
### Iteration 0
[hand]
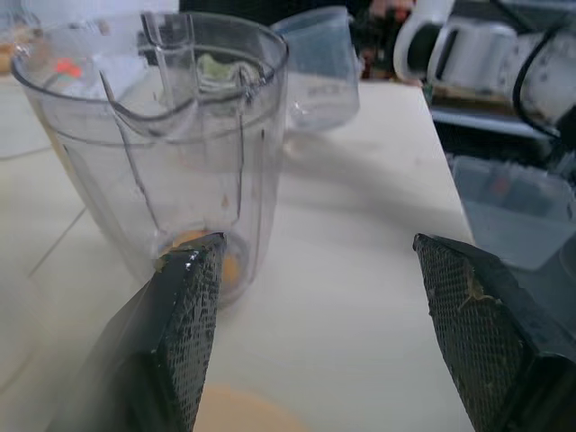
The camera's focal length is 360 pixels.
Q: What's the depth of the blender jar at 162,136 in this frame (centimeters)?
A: About 13.5 cm
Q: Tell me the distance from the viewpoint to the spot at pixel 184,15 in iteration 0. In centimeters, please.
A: About 21.5 cm

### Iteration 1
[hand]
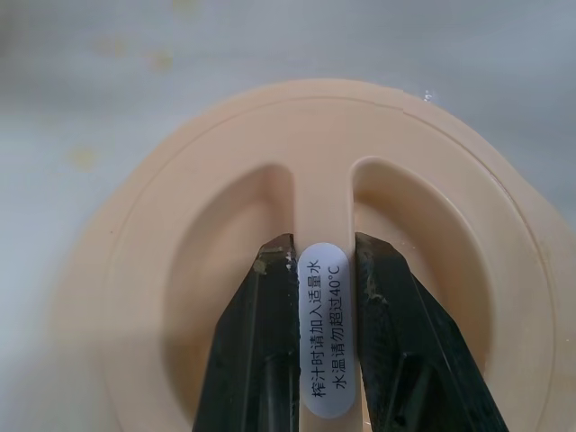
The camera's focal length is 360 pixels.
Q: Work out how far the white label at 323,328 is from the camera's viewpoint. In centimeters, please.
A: About 8.2 cm
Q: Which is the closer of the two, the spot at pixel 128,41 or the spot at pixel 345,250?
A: The spot at pixel 345,250
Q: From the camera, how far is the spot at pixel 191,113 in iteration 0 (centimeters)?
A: About 13.4 cm
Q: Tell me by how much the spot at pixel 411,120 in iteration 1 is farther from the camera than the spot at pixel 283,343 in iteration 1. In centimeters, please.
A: About 4.6 cm
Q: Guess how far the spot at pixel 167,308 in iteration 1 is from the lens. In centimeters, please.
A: About 9.3 cm
